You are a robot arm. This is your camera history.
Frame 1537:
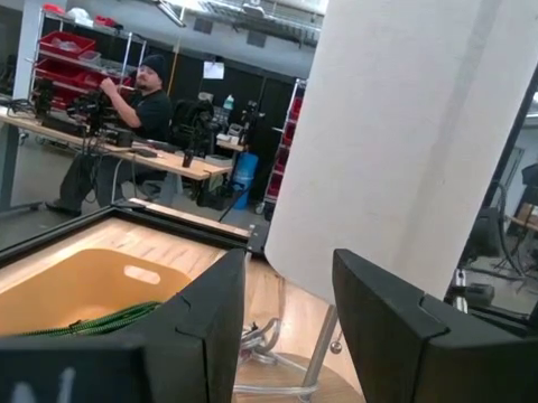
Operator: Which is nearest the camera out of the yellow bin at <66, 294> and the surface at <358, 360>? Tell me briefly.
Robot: The surface at <358, 360> is closer to the camera.
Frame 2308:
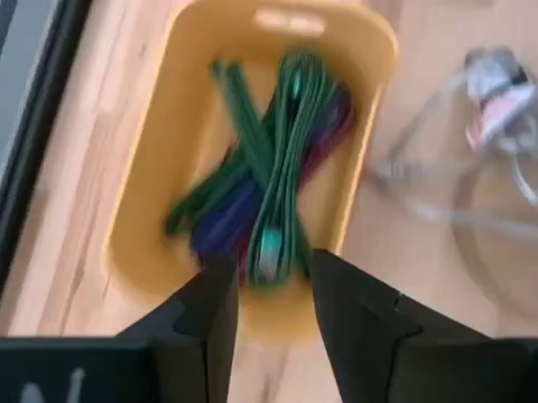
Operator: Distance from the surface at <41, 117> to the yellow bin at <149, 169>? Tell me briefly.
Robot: About 0.15 meters, straight-line.
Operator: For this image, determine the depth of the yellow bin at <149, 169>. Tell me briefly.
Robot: About 0.23 meters.
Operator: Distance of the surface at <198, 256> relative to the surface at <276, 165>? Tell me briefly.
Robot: Estimated: 0.09 meters.
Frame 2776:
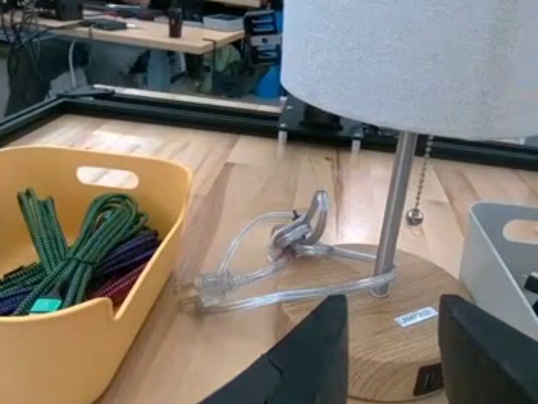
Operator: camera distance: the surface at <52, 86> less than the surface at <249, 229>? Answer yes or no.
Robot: No.
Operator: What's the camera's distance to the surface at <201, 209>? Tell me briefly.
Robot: Its depth is about 0.52 meters.
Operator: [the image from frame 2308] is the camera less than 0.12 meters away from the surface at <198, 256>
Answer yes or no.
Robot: No.
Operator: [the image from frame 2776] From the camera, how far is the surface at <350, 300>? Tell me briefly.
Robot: The surface at <350, 300> sits about 0.33 meters away.
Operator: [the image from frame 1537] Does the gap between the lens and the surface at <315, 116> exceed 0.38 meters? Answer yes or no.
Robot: No.
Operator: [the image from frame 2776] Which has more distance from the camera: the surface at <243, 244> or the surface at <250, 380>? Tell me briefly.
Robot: The surface at <243, 244>.
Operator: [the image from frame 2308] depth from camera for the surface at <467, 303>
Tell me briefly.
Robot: That's 0.26 meters.
